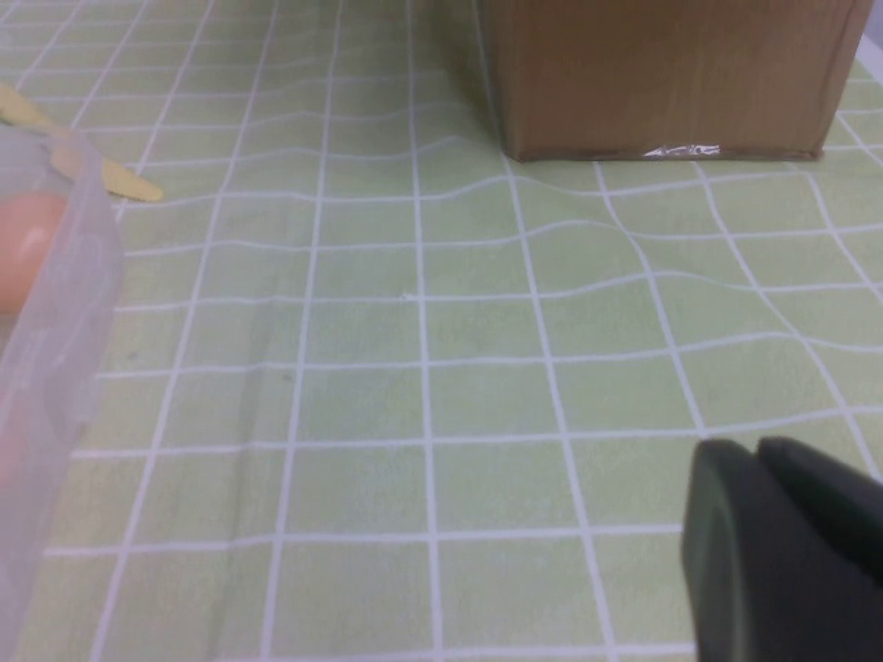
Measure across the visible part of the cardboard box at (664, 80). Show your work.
True span ≈ 19.5 cm
Edge pixels: (483, 80), (846, 80)
Span in the image = 846 - 483 = 363 px
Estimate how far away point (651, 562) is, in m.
0.253
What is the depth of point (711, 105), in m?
0.410
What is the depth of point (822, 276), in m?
0.355
